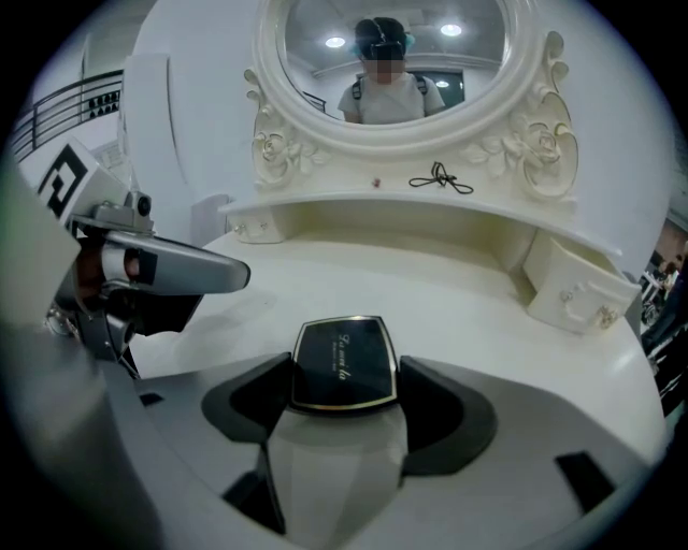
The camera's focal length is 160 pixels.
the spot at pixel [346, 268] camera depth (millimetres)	214
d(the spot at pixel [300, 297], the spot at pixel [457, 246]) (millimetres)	251
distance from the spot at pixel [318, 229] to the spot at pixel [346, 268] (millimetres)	164
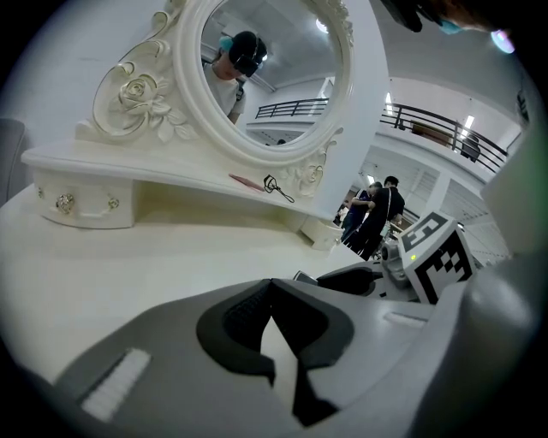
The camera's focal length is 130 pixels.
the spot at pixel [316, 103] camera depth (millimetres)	2894
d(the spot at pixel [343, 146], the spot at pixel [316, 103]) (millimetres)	3932
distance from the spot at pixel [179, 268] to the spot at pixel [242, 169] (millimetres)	249
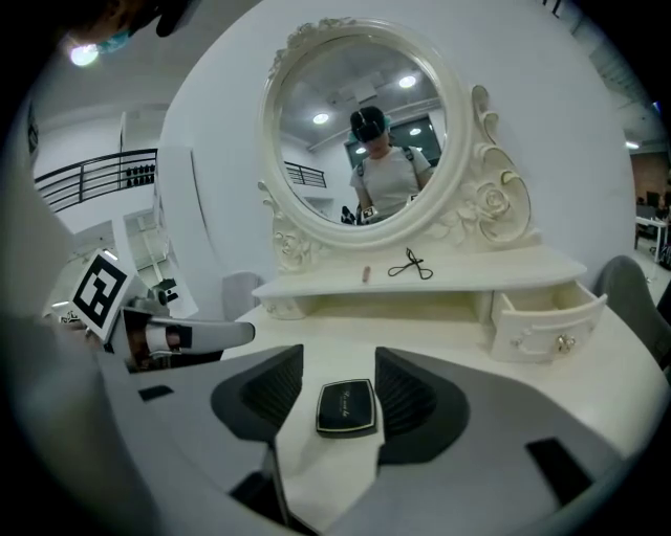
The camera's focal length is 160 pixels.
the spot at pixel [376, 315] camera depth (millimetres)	327
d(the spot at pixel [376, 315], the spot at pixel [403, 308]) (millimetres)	59
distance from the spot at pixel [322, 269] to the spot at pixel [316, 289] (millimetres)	126
